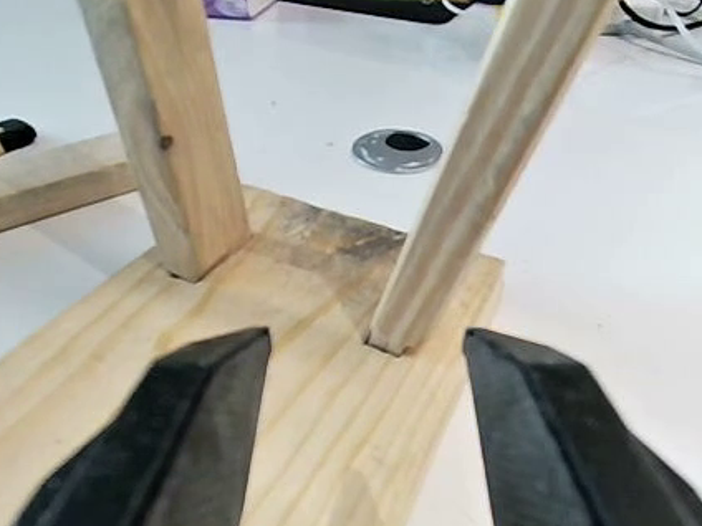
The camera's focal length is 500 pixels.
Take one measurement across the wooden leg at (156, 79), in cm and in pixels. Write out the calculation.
Actual size ≈ 3.6 cm
Opposite edges: (109, 95), (213, 62)
Size in pixels = √((213 - 109)² + (95 - 62)²) = 109 px
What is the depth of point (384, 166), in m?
0.306
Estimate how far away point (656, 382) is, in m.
0.190
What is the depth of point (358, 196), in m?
0.284
